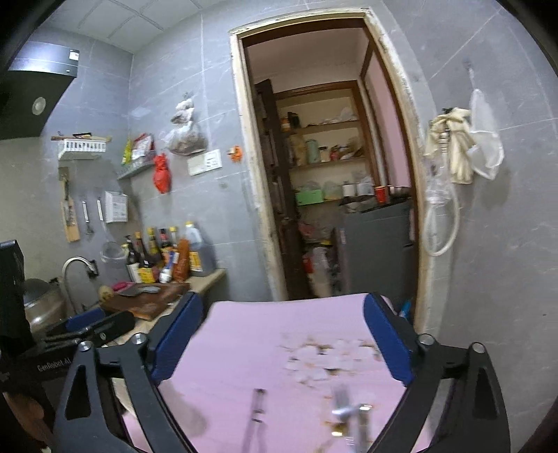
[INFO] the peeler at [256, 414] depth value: 0.247 meters
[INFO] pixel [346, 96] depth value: 1.848 meters
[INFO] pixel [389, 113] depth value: 1.261 meters
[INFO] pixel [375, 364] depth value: 0.308 meters
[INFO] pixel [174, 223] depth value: 1.005 meters
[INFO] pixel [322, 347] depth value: 0.393 meters
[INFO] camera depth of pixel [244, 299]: 1.015 meters
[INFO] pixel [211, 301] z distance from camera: 1.054 meters
